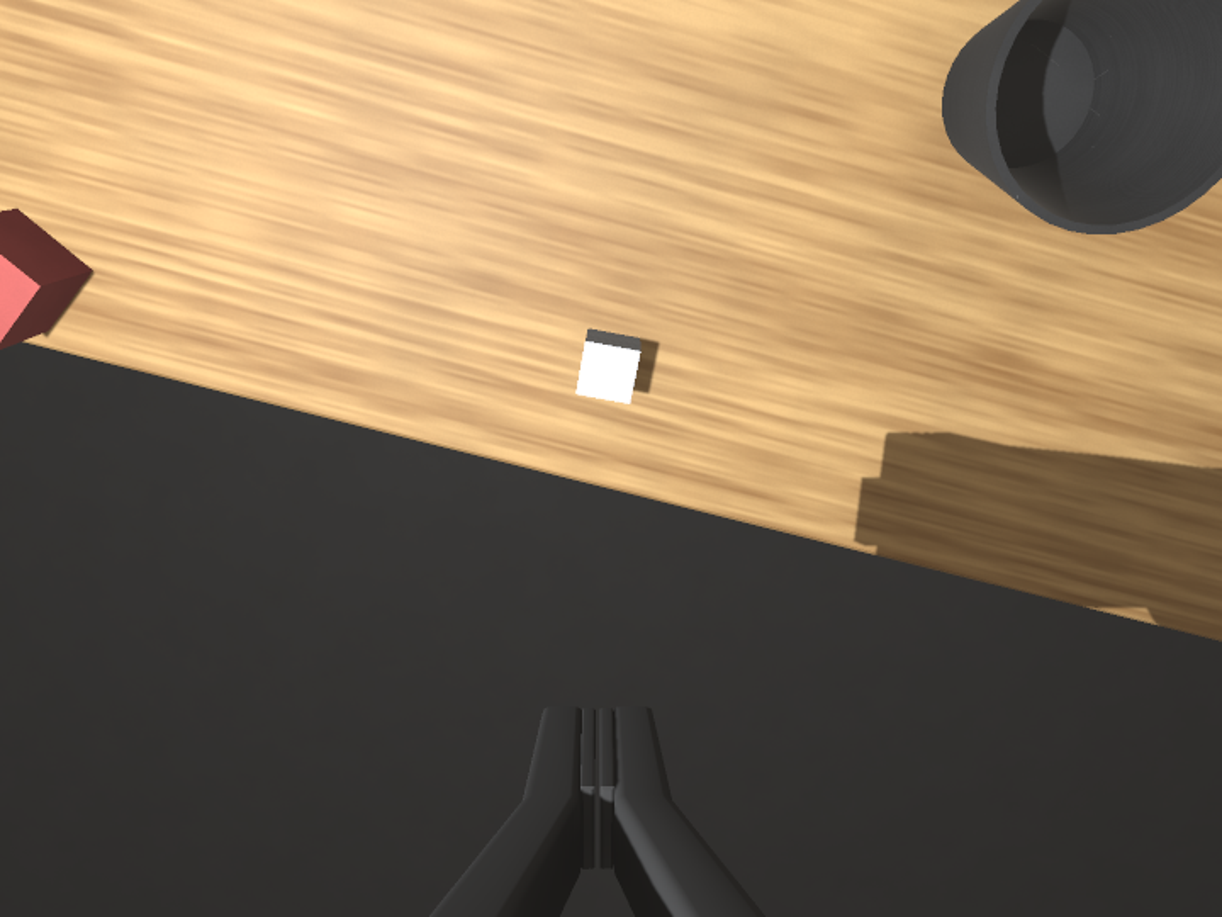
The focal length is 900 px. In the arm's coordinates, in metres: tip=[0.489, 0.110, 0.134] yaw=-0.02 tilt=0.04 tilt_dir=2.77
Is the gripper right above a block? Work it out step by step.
Block: pixel (608, 365)
Where the gripper would land: (616, 388)
Offset right in the picture ≈ -0.004 m
Offset up in the picture ≈ 0.010 m
Picture right, in the arm's axes = (cos(yaw), sin(yaw)) = (cos(-0.02), sin(-0.02)) = (1.000, -0.020)
Picture up, in the arm's axes = (-sin(yaw), cos(yaw)) = (0.020, 1.000)
Move = offset right * picture right + offset up * picture up = -0.004 * (1.000, -0.020) + 0.010 * (0.020, 1.000) = (-0.004, 0.010) m
Target = tip + move = (0.489, 0.110) + (-0.004, 0.010) = (0.485, 0.120) m
Distance to move = sqrt((-0.004)^2 + 0.010^2) = 0.011 m
Lined up (within 0.02 m)? 0.011 < 0.02, so yes
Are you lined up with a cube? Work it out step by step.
Cube: pixel (33, 279)
Where the gripper would land: (616, 388)
Offset right in the picture ≈ -0.226 m
Offset up in the picture ≈ 0.045 m
Picture right, in the arm's axes = (cos(yaw), sin(yaw)) = (cos(-0.02), sin(-0.02)) = (1.000, -0.020)
Picture up, in the arm's axes = (-sin(yaw), cos(yaw)) = (0.020, 1.000)
Move = offset right * picture right + offset up * picture up = -0.226 * (1.000, -0.020) + 0.045 * (0.020, 1.000) = (-0.225, 0.050) m
Target = tip + move = (0.489, 0.110) + (-0.225, 0.050) = (0.264, 0.160) m
Distance to move = sqrt((-0.225)^2 + 0.050^2) = 0.230 m
Lined up (within 0.02 m)? 0.230 >= 0.02, so no
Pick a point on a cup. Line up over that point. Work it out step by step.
Cup: pixel (1093, 109)
Where the gripper would land: (616, 388)
Offset right in the picture ≈ 0.181 m
Offset up in the picture ≈ 0.110 m
Picture right, in the arm's axes = (cos(yaw), sin(yaw)) = (cos(-0.02), sin(-0.02)) = (1.000, -0.020)
Picture up, in the arm's axes = (-sin(yaw), cos(yaw)) = (0.020, 1.000)
Move = offset right * picture right + offset up * picture up = 0.181 * (1.000, -0.020) + 0.110 * (0.020, 1.000) = (0.183, 0.106) m
Target = tip + move = (0.489, 0.110) + (0.183, 0.106) = (0.672, 0.216) m
Distance to move = sqrt(0.183^2 + 0.106^2) = 0.211 m
Already lined up (within 0.02 m)? 0.211 >= 0.02, so no
